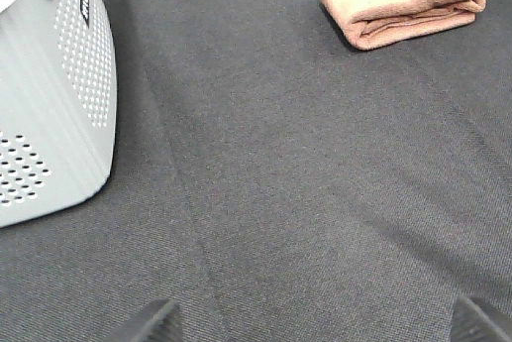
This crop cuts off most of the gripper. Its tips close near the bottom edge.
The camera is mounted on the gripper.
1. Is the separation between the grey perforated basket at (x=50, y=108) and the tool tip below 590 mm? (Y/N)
Y
